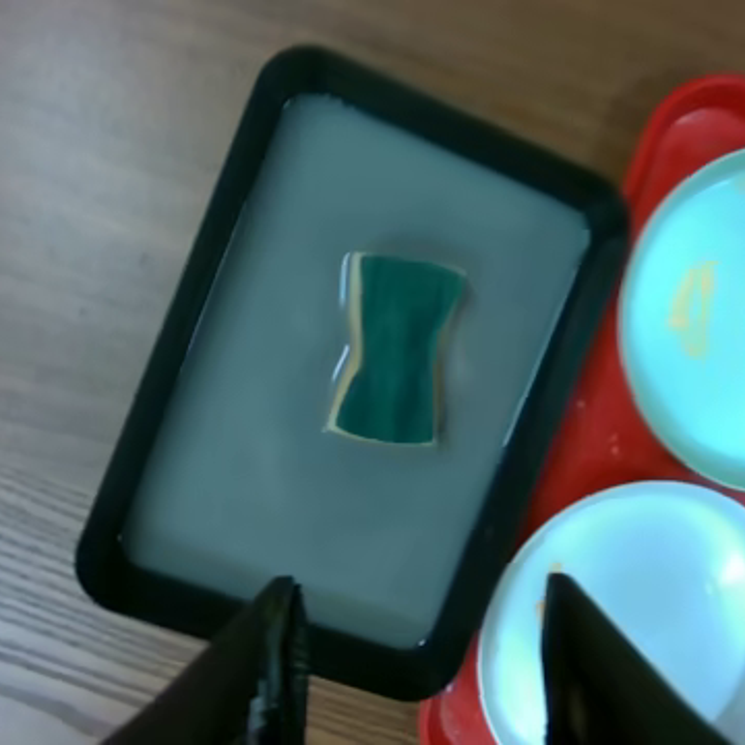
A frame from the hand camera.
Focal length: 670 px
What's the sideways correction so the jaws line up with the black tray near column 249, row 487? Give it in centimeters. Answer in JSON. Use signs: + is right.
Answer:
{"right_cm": -8.9}
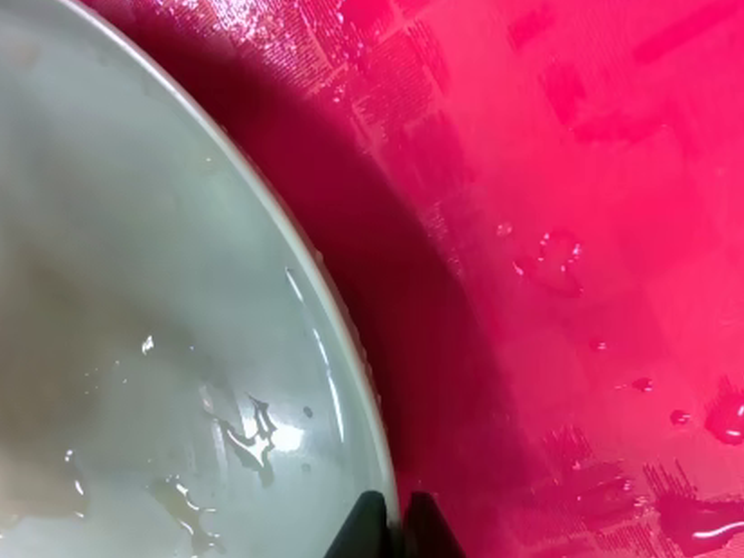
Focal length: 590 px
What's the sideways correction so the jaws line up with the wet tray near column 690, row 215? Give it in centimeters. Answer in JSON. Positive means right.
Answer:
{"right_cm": 4.2}
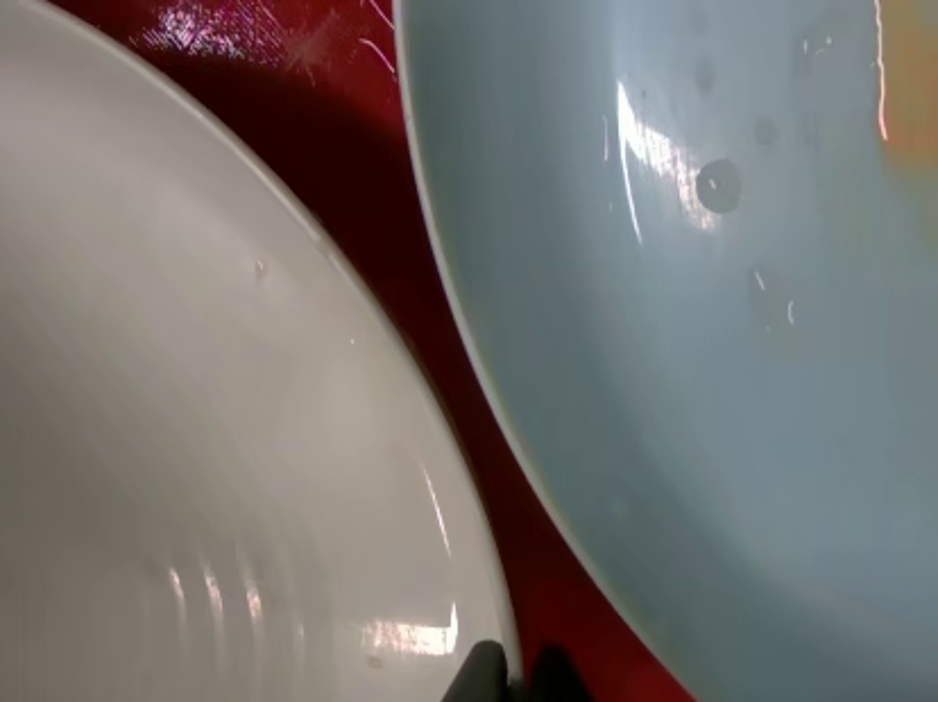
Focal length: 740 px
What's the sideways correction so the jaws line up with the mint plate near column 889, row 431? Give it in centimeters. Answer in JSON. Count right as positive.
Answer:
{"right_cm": 4.1}
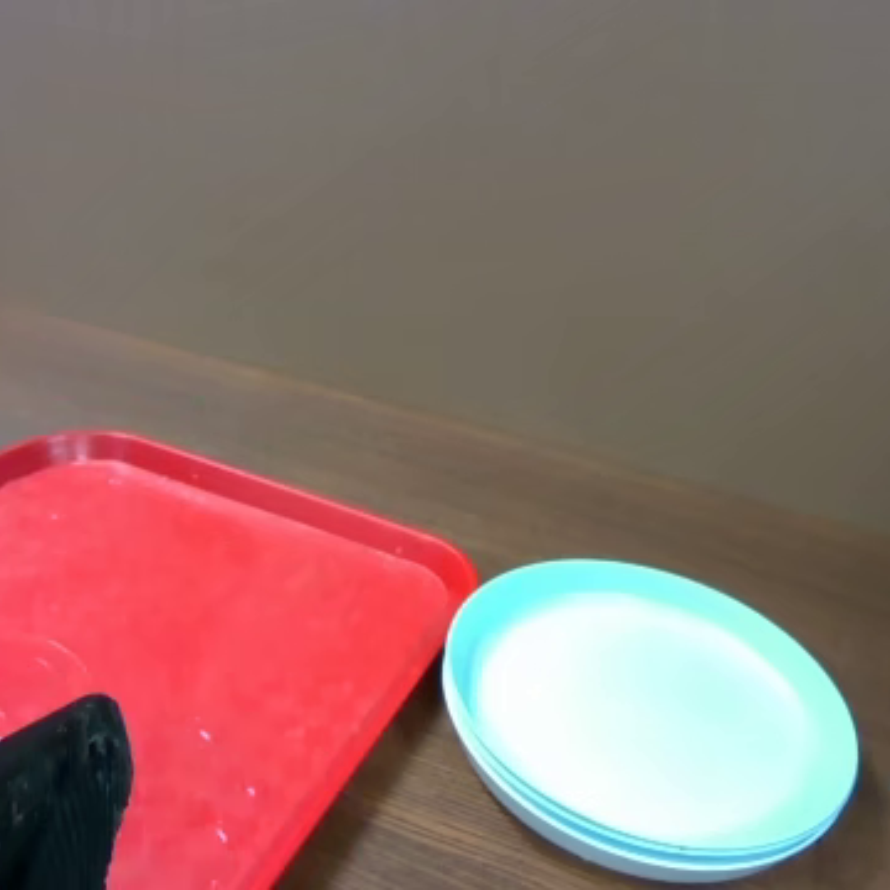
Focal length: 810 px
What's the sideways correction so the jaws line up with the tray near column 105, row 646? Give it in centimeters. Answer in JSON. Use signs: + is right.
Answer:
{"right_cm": -18.1}
